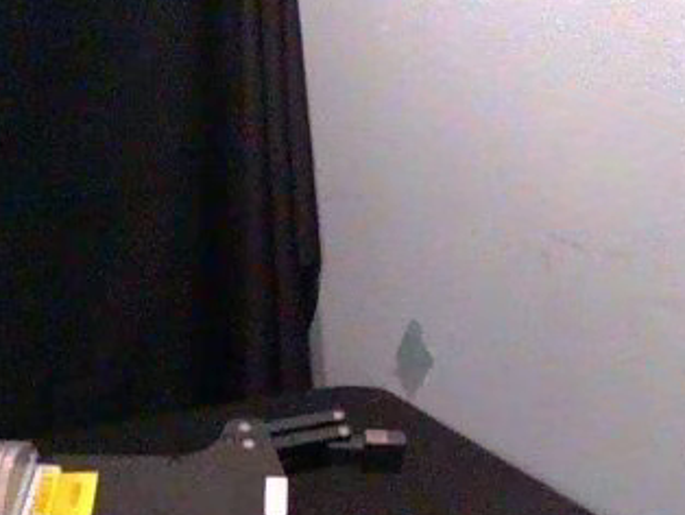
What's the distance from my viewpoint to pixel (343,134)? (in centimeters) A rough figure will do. around 88 cm
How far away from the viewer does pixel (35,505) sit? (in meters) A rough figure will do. around 0.31 m
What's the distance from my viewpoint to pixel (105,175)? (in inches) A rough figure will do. around 37 in
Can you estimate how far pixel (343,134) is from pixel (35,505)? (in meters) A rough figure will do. around 0.62 m
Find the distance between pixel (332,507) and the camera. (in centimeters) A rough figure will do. around 61 cm
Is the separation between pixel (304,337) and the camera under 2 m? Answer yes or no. yes
